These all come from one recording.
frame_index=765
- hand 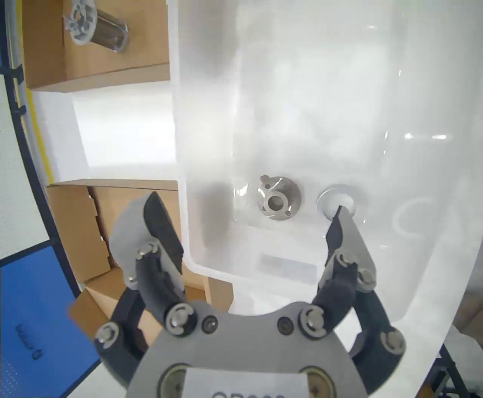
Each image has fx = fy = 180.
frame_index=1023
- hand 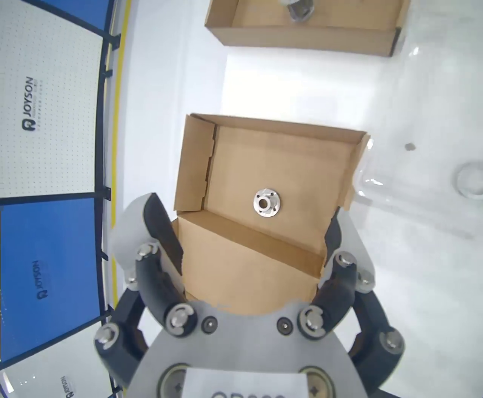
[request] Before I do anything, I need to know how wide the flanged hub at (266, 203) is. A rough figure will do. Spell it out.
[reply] Five centimetres
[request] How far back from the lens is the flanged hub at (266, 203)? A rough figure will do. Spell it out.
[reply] Thirty-four centimetres
